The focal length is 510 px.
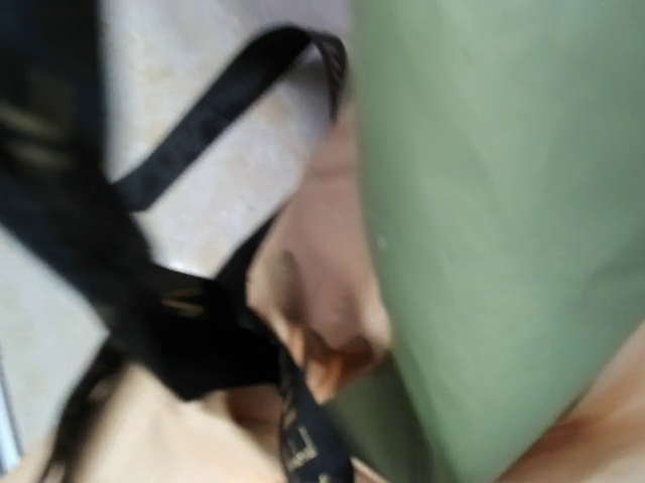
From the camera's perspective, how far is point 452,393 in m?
0.09

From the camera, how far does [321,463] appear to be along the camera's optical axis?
110 millimetres

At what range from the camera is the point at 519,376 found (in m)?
0.08

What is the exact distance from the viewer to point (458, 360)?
8.5 centimetres

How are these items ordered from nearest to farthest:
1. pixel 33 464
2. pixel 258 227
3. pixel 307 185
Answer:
pixel 33 464, pixel 307 185, pixel 258 227

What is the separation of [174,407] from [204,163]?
136 millimetres

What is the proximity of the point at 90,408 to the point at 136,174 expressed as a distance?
0.14 meters

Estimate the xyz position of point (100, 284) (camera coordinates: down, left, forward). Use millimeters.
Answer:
(6, 29, 65)

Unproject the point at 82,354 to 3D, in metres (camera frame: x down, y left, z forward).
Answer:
(0.052, 0.108, 0.222)

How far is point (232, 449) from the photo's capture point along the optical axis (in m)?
0.12

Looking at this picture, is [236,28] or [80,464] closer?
[80,464]

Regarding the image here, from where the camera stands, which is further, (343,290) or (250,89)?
(250,89)

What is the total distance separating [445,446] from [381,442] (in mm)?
16

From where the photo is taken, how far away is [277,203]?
0.21 meters

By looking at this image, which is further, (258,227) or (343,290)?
(258,227)

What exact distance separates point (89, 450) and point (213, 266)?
10.0 cm

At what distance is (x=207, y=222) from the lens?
0.22 metres

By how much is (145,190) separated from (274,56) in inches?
3.46

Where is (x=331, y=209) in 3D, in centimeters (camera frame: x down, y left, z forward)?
(-1.0, -0.4, 15.3)

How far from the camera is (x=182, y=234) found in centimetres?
22.4

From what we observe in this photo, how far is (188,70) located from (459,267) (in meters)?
0.21

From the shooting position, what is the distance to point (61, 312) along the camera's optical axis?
231mm

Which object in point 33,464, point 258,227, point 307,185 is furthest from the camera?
point 258,227
